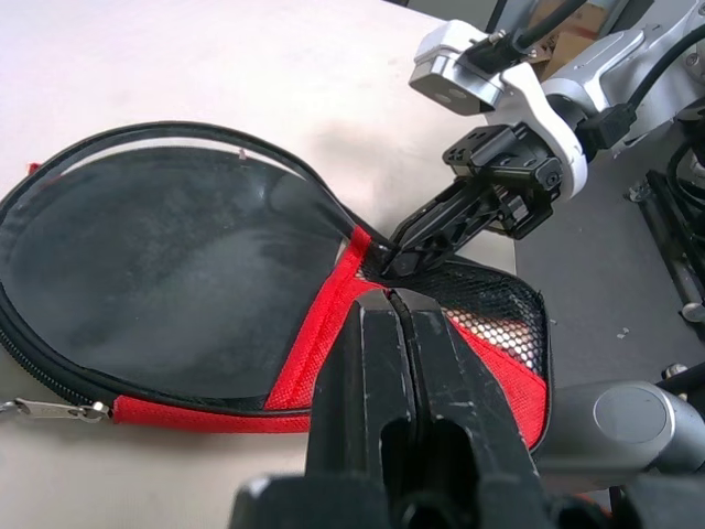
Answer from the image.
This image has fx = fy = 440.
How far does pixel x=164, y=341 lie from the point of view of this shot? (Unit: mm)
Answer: 177 millimetres
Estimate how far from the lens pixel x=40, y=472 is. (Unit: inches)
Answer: 5.9 inches
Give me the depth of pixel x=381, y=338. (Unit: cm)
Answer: 7.2 centimetres
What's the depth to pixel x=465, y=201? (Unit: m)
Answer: 0.222 metres
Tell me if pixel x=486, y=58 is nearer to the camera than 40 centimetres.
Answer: yes
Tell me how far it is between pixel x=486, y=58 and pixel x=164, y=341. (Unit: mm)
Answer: 183 millimetres
